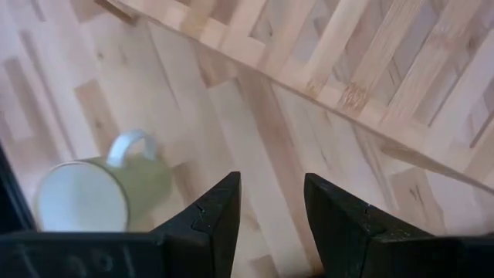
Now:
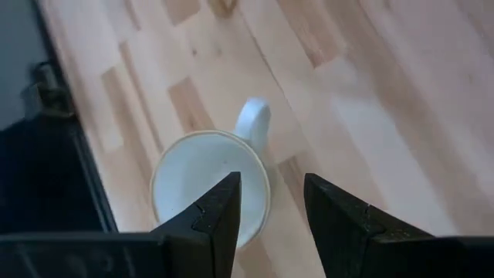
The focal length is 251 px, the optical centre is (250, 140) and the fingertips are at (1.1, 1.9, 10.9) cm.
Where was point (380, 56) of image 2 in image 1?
[261, 86]
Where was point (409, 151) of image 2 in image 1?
[272, 167]
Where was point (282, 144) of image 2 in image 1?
[175, 152]
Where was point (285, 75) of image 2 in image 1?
[181, 91]
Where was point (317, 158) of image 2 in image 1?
[203, 167]
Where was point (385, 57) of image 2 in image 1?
[265, 87]
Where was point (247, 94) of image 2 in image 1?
[148, 104]
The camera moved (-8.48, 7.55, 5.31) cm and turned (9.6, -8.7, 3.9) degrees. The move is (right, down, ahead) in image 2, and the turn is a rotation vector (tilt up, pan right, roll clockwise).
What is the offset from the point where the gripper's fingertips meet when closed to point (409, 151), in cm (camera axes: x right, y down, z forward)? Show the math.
Same point in image 1: (272, 167)
Lens distortion: small
Corrected for the turn = (272, 167) rotated by (-9.6, 8.7, -3.9) degrees = (316, 209)
Shift in x = 316 - 409 = -93 px
Pixels from centre = 316 - 250 = 66 px
Depth = (focal length × move right - pixels from centre × move ahead) / shift = (251 × (-8.48) - 66 × 5.31) / (-93) = (-2128.48 - 350.46) / (-93) = -2478.94 / (-93) = 26.7 cm
Right of the camera ≈ 17.1 cm
Down from the camera ≈ 1.2 cm
From the fingertips = (right, down, depth) - fingertips = (17.1, 1.2, 26.7) - (1.1, 1.9, 10.9) = (16.0, -0.7, 15.8) cm
Is that point where the fingertips would close? no
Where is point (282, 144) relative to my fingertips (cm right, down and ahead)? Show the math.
Same point in image 1: (175, 152)
Lens distortion: small
Corrected for the turn = (175, 152) rotated by (-9.6, 8.7, -3.9) degrees = (216, 198)
Shift in x = 216 - 282 = -66 px
Pixels from centre = 216 - 250 = -34 px
Depth = (focal length × move right - pixels from centre × move ahead) / shift = (251 × (-8.48) - (-34) × 5.31) / (-66) = (-2128.48 - (-180.54)) / (-66) = -1947.94 / (-66) = 29.5 cm
Right of the camera = (x - centre x) × depth / focal length = (282 - 250) × 29.5 / 251 = 3.8 cm
Down from the camera = (y - centre y) × depth / focal length = (144 - 140) × 29.5 / 251 = 0.5 cm
From the fingertips = (right, down, depth) - fingertips = (3.8, 0.5, 29.5) - (1.1, 1.9, 10.9) = (2.7, -1.4, 18.6) cm
Is that point where the fingertips would close? no
